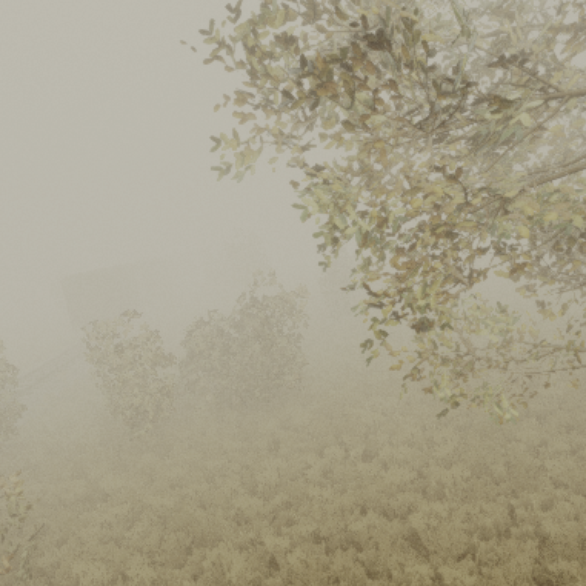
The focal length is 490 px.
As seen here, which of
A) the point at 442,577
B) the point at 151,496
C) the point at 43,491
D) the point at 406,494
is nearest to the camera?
the point at 442,577

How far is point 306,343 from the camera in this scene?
24.5 m

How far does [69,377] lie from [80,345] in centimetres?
937

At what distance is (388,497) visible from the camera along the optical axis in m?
10.3

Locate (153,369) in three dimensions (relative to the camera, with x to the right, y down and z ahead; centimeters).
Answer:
(-434, 242, 1525)

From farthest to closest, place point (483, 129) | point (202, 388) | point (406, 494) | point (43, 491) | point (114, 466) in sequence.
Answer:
1. point (202, 388)
2. point (114, 466)
3. point (43, 491)
4. point (406, 494)
5. point (483, 129)

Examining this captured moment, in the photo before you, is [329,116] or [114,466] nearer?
[329,116]

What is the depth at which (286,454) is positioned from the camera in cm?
1340

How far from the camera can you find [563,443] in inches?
429

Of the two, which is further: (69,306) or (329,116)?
(69,306)

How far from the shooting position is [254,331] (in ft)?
54.2

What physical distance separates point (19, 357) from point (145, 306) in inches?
730

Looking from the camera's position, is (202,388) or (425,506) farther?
(202,388)

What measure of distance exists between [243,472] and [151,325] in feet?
99.8

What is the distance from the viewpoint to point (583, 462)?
10.4m

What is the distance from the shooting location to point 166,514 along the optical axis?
11.2 metres

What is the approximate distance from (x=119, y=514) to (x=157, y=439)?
477 cm

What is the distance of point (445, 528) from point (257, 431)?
23.8ft

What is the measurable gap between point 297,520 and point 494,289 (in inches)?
1002

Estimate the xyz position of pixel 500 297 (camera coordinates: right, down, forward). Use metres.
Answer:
(11.36, 0.30, 26.74)

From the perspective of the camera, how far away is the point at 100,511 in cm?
1163

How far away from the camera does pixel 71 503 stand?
12.5 metres
